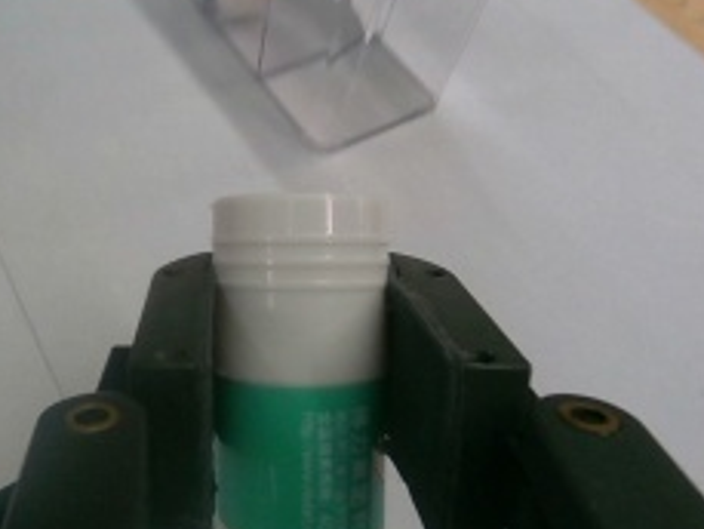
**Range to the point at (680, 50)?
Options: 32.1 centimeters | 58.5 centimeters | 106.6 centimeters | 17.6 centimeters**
32.1 centimeters

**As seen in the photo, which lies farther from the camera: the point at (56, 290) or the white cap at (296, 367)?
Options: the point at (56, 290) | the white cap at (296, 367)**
the point at (56, 290)

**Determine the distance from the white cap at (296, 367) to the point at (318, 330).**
0.6 centimeters.

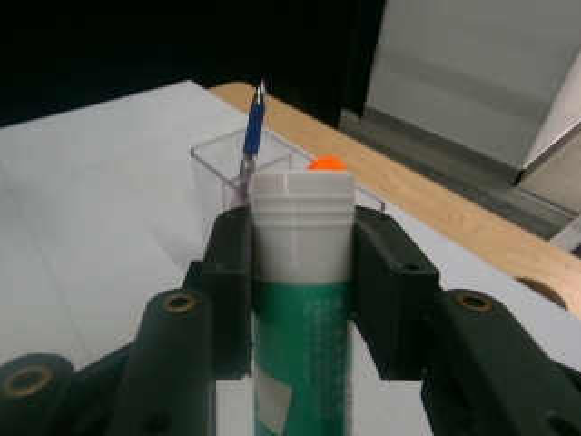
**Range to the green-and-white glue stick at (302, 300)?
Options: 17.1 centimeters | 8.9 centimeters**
8.9 centimeters

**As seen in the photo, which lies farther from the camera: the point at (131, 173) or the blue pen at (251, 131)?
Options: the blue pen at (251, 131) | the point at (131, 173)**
the point at (131, 173)

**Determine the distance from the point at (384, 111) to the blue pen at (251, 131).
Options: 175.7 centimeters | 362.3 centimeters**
175.7 centimeters

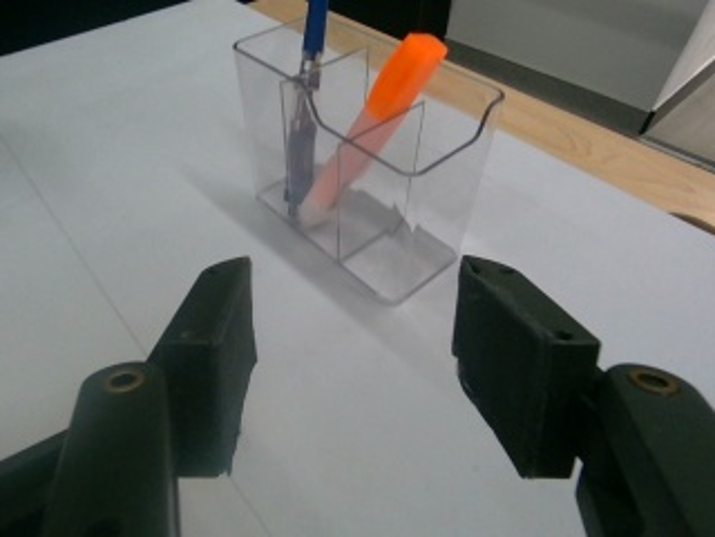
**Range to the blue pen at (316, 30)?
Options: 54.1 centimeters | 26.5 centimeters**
26.5 centimeters

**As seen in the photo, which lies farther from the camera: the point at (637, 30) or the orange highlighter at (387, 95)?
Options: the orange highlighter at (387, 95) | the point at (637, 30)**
the point at (637, 30)

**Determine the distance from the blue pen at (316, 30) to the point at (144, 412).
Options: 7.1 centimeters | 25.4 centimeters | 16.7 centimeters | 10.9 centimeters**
25.4 centimeters

